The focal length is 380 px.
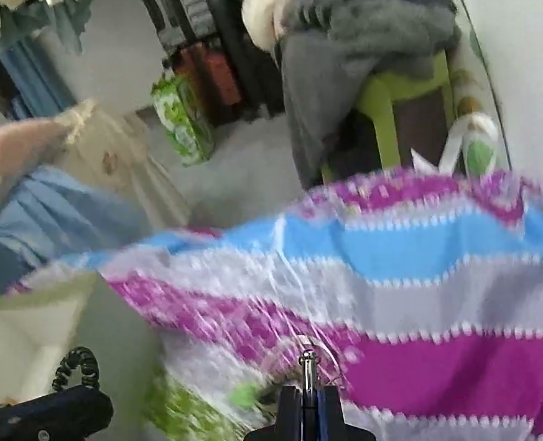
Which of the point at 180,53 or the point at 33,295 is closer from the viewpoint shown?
the point at 33,295

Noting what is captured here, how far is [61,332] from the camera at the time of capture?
365 millimetres

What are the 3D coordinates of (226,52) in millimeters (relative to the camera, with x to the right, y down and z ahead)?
(-193, -710, 1489)

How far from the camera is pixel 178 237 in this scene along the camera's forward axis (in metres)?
0.489

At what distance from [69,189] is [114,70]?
6.075ft

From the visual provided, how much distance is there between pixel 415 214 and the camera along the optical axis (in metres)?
0.331

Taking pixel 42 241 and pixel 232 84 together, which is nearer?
pixel 42 241

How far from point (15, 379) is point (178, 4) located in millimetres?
1455

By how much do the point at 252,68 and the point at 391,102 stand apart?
3.178ft

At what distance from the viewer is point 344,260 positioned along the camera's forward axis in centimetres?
32.0

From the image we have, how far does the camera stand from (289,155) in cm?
135.9

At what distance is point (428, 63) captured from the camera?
1.896 ft

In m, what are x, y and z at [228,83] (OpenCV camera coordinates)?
(-0.191, -0.604, 1.590)

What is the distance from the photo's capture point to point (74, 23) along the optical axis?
145.3 cm

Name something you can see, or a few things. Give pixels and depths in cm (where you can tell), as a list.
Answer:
- box [15,344]: 39.0 cm
- bracelet [80,362]

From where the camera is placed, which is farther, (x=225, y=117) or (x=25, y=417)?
(x=225, y=117)

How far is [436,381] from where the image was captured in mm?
203

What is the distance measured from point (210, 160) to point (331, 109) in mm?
926
